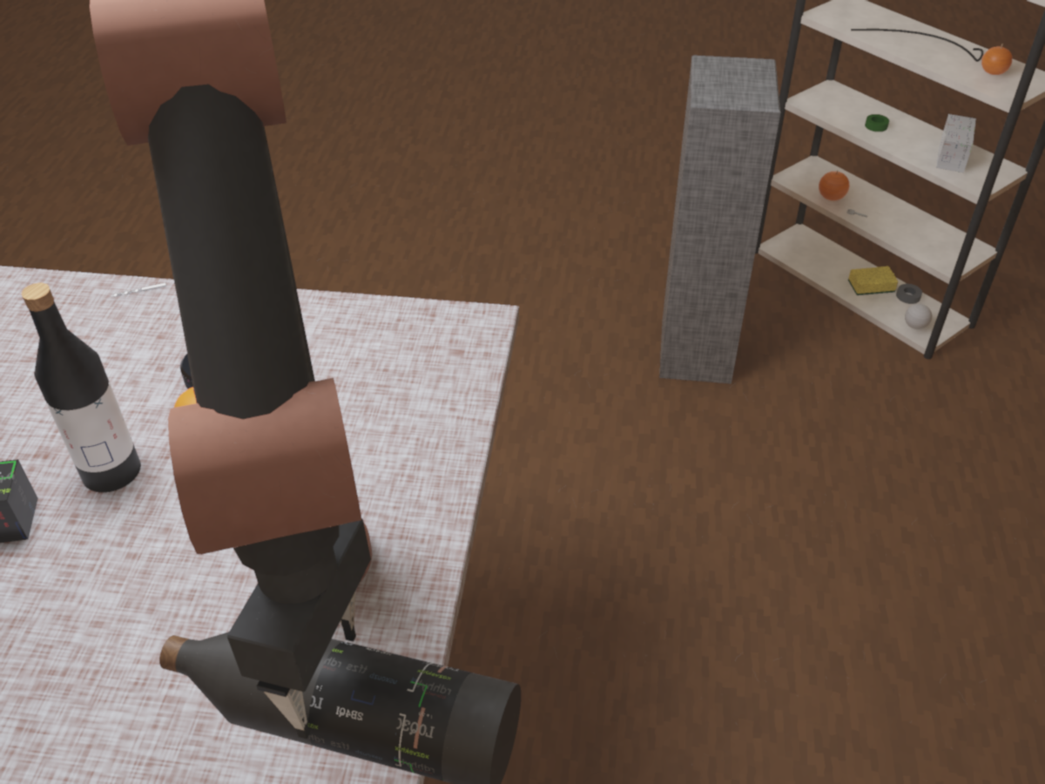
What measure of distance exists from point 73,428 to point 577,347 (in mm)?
1599

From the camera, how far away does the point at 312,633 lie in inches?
29.49

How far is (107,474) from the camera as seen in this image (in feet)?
4.337

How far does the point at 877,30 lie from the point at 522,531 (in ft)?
4.696

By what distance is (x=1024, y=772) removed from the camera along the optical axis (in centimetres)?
185.9

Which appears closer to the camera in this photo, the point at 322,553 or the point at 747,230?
the point at 322,553

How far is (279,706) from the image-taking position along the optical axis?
793mm

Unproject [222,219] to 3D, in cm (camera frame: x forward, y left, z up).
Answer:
(66.3, 19.2, 11.0)

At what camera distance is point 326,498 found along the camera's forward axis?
0.660 meters

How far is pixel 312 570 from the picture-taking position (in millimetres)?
733

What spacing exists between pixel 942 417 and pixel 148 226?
7.477ft

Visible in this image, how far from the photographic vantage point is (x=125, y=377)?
4.920ft

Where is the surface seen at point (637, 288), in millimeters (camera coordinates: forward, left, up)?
(2868, -316, 285)

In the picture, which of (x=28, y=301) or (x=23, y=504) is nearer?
(x=28, y=301)

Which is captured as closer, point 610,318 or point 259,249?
point 259,249

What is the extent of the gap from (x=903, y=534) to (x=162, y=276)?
205.9cm

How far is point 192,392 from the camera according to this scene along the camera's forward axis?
138.3cm
